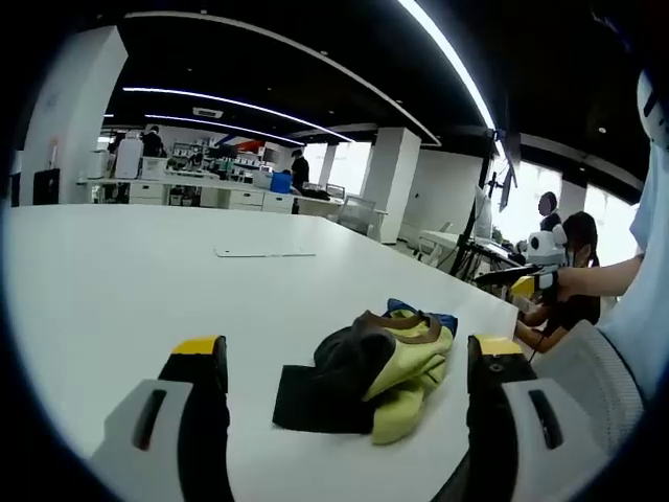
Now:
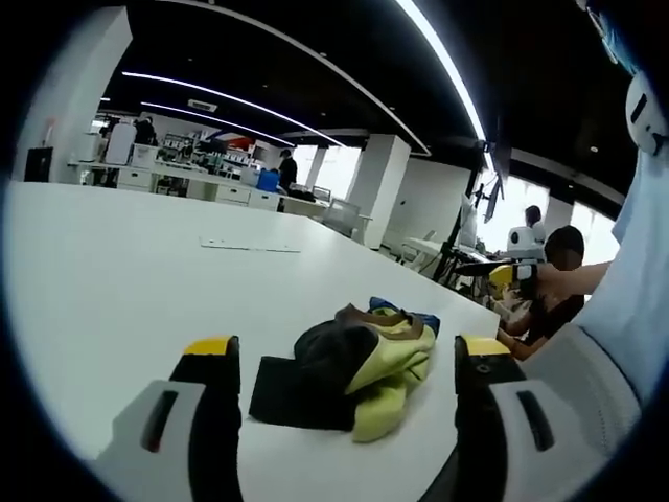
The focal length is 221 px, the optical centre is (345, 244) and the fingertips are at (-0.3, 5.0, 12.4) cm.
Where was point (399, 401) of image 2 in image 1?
[416, 404]
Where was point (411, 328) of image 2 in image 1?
[428, 331]
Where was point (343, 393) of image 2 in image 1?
[361, 400]
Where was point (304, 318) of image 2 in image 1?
[321, 323]
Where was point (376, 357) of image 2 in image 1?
[394, 362]
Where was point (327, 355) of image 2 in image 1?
[345, 363]
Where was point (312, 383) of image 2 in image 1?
[332, 390]
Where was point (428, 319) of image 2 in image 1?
[445, 320]
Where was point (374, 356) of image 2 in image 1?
[392, 362]
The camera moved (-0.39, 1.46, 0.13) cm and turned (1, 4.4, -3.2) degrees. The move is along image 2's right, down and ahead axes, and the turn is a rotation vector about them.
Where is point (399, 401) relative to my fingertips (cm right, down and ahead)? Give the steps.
Same point in image 1: (416, 404)
Lens distortion: too large to triangulate
Depth: about 16.8 cm
Right of the camera: about 5.2 cm
Down from the camera: about 15.0 cm
From the fingertips = (right, down, depth) - fingertips = (5.2, 15.0, 16.8) - (-0.3, 5.0, 12.4) = (5.5, 10.0, 4.4) cm
Would closing now pinch that exact spot? no
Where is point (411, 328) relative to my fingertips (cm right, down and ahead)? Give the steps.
Same point in image 1: (428, 331)
Lens distortion: too large to triangulate
Depth: about 28.1 cm
Right of the camera: about 9.2 cm
Down from the camera: about 11.6 cm
From the fingertips = (right, down, depth) - fingertips = (9.2, 11.6, 28.1) - (-0.3, 5.0, 12.4) = (9.5, 6.6, 15.7) cm
Would closing now pinch that exact spot? no
